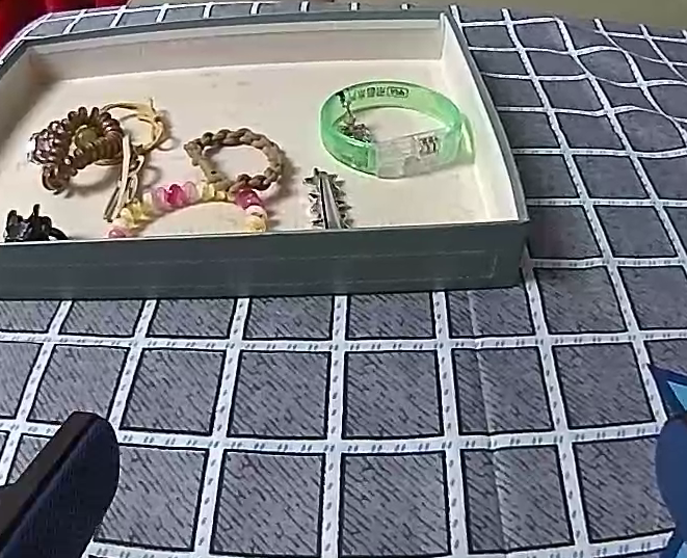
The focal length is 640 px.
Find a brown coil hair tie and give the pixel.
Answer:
(76, 141)

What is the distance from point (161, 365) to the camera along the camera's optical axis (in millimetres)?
236

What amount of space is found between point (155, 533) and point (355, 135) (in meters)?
0.221

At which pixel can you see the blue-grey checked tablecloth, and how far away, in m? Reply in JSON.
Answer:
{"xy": [507, 360], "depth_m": 0.233}

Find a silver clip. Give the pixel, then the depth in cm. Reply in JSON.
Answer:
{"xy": [328, 198], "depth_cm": 29.1}

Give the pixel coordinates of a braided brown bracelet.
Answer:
[236,157]

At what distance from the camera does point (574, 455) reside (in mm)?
203

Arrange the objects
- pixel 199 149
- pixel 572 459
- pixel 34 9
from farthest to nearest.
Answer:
pixel 34 9 → pixel 199 149 → pixel 572 459

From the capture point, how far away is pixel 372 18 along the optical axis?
15.11 inches

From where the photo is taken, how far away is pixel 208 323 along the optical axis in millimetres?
250

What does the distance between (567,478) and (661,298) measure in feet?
0.329

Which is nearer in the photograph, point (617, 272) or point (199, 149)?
point (617, 272)

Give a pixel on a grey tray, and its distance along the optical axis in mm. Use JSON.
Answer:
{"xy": [205, 267], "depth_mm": 246}

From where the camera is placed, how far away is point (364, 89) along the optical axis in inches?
13.58

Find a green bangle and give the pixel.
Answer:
(396,128)

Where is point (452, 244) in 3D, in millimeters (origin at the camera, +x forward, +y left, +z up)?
(240, -41, 13)

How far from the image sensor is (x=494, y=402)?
0.220 meters

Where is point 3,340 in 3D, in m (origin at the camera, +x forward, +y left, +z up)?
(0.244, 0.145, -0.028)

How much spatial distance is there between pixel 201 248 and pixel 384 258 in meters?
0.070

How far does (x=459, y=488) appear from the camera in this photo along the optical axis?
0.645 ft

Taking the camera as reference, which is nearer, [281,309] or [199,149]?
[281,309]

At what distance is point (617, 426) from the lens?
0.209 metres

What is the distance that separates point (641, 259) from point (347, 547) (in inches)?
7.16
